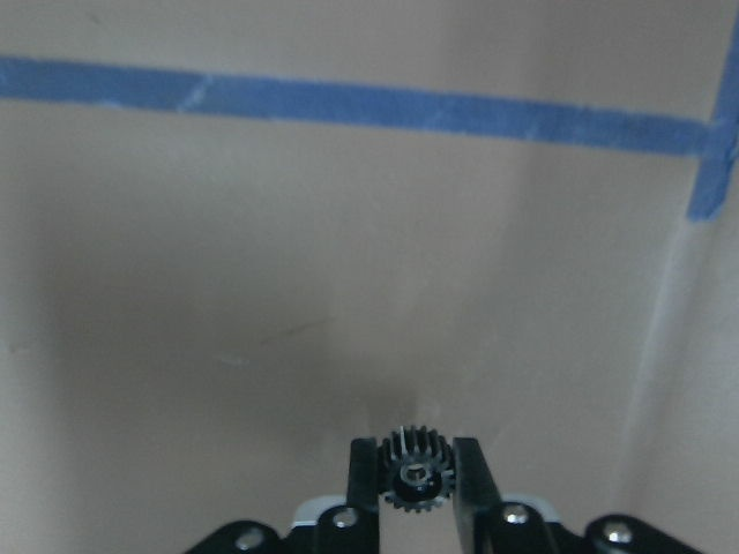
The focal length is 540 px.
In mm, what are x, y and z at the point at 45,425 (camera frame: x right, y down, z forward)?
(-100, 45, 163)

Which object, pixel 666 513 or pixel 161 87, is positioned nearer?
pixel 161 87

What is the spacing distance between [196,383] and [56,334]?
0.042m

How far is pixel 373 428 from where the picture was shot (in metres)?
0.167

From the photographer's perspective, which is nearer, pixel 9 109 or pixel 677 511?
pixel 9 109

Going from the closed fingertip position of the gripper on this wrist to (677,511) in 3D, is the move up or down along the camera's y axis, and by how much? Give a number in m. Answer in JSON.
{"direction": "down", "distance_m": 0.021}

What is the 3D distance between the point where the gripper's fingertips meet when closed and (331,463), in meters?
0.027

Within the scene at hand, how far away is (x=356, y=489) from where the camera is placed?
122mm

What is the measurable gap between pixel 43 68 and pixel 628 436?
198mm

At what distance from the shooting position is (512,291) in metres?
0.155

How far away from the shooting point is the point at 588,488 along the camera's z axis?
17.6 centimetres

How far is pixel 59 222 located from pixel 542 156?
13.2cm

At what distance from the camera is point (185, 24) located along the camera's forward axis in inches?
5.18

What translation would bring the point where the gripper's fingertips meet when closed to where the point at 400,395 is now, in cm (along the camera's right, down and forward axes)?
(-0.4, -2.2, 0.4)

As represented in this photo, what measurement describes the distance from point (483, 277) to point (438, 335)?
0.022 m

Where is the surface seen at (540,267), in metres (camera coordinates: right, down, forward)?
(0.048, -0.003, 0.153)

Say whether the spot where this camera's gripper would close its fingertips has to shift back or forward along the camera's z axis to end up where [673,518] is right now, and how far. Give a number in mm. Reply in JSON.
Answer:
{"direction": "forward", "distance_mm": 21}

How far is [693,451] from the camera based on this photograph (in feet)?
0.570

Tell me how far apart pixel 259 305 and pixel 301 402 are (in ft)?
0.110

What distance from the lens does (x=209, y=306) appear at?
0.153 metres

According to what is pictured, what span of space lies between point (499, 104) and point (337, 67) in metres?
0.043

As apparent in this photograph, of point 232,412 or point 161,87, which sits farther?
point 232,412

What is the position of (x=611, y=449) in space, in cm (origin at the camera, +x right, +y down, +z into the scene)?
(7.7, 5.5, 17.2)

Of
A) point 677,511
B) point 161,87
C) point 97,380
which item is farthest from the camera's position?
point 677,511

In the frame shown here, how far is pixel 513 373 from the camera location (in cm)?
16.3

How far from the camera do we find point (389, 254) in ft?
0.494

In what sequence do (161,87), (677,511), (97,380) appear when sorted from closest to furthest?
(161,87) < (97,380) < (677,511)
